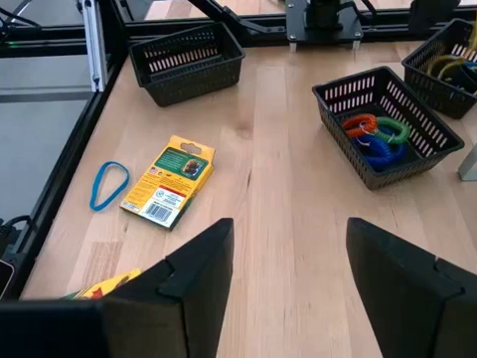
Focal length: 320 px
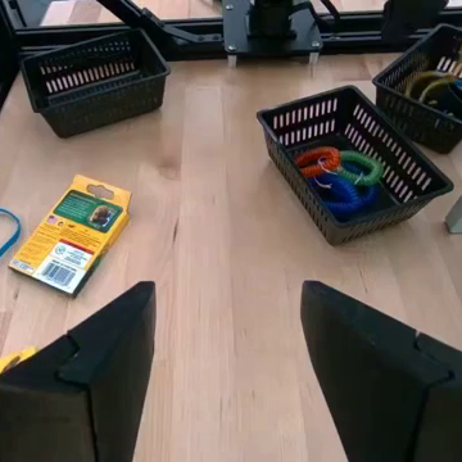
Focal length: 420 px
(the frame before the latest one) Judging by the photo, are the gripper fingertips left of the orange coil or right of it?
left
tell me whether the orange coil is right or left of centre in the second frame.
right
